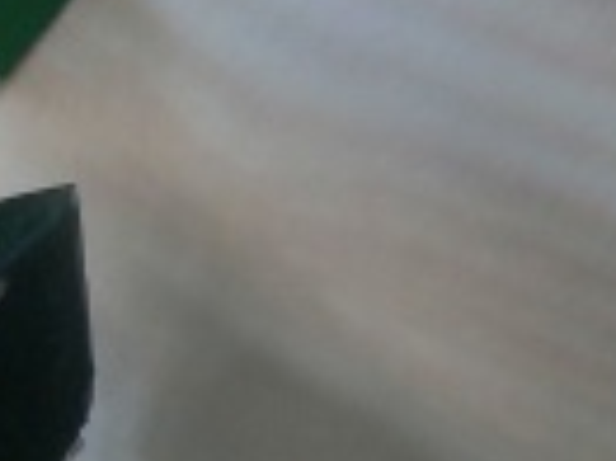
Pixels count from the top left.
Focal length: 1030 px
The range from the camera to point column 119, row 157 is 4.7 in.
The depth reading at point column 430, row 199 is 4.5 in.
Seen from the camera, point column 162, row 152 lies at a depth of 4.6 in.
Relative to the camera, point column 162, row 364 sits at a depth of 4.4 in.
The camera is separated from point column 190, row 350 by 4.4 in.
